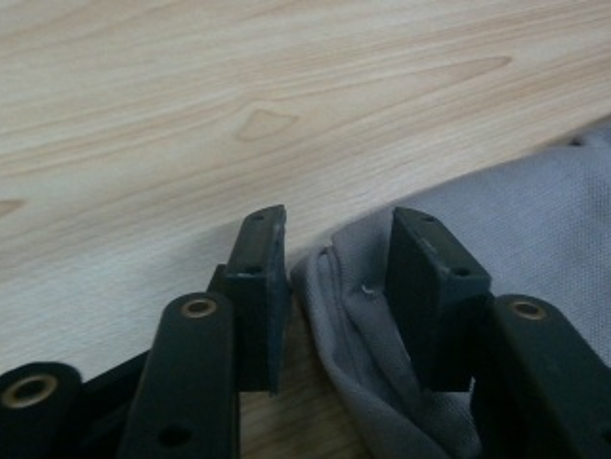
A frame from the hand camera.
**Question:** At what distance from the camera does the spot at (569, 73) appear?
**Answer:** I'd say 16.3 centimeters.

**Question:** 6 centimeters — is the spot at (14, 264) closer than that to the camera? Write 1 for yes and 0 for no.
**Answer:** 0

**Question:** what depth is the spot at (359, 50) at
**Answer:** I'd say 15.4 centimeters.

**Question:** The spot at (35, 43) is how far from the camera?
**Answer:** Its depth is about 13.7 centimeters.

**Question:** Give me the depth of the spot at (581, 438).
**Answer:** 4.7 centimeters or so.

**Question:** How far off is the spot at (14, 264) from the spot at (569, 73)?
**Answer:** My estimate is 20.1 centimeters.

